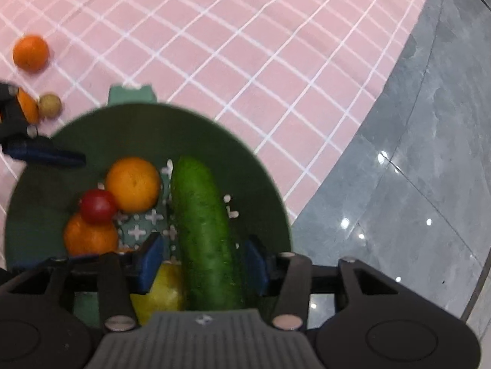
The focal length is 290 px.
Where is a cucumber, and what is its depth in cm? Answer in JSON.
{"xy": [212, 273], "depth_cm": 16.4}
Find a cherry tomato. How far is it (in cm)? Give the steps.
Pixel: (97, 204)
Opposite edges: (96, 188), (100, 223)
Size in the image = √((100 − 96)² + (223 − 188)²) = 35 px
Actual size ≈ 2.6 cm
Distance from the camera = focal length × actual size / size in the image = 290 × 2.6 / 35 = 21.5 cm
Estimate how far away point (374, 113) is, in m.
0.690
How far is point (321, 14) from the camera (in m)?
0.277
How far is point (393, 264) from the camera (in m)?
0.611
